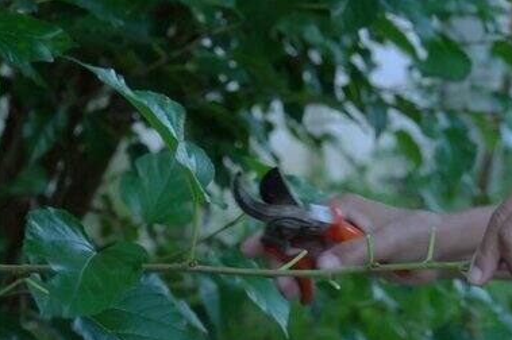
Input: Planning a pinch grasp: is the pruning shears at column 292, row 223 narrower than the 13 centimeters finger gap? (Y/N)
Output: Y.
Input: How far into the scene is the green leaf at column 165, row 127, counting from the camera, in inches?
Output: About 56.1 inches.
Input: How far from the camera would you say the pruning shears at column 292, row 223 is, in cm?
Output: About 172.6 centimeters.
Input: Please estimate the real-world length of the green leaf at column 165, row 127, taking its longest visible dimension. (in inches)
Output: About 5.0 inches.
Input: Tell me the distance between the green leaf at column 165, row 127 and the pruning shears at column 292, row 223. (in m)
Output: About 0.323 meters.
